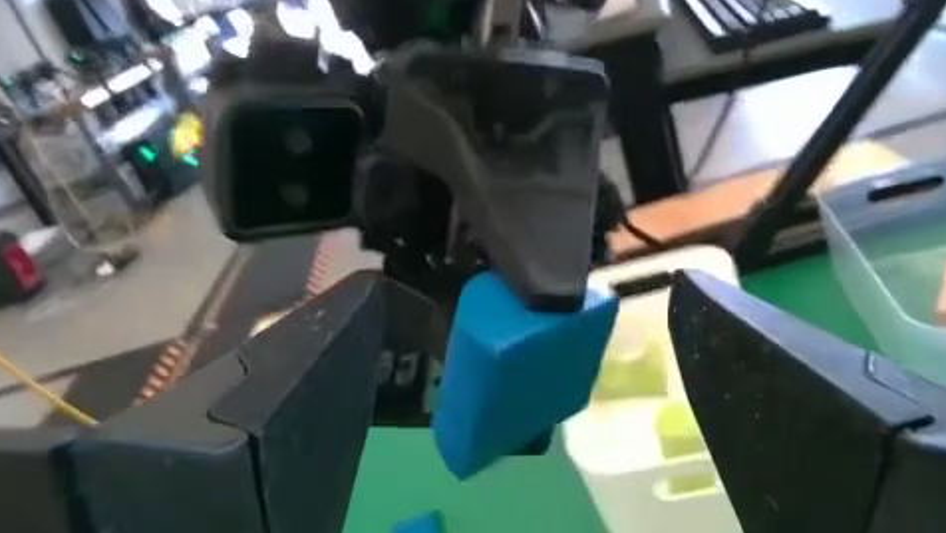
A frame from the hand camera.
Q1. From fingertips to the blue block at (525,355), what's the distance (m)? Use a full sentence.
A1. From the fingertips, the distance to the blue block at (525,355) comes to 0.013 meters.

